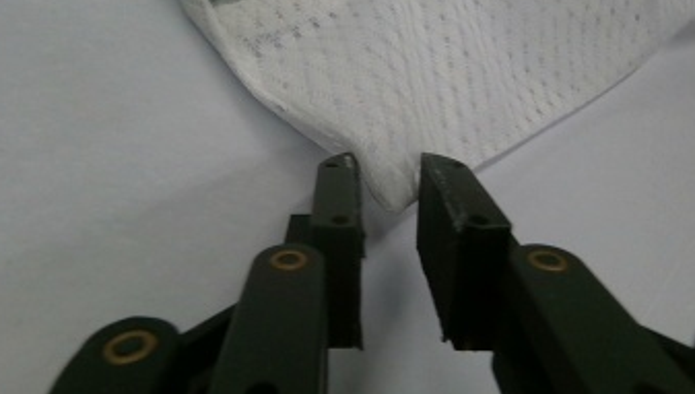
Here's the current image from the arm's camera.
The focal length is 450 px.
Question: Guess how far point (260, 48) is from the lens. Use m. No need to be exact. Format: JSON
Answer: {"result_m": 0.10}

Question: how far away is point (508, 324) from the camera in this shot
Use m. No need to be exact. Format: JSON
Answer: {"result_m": 0.07}

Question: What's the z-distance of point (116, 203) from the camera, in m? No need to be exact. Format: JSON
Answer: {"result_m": 0.10}

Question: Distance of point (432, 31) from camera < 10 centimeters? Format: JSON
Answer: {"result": false}

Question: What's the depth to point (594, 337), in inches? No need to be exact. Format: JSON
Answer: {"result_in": 2}

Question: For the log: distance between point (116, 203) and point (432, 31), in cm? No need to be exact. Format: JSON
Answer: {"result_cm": 10}

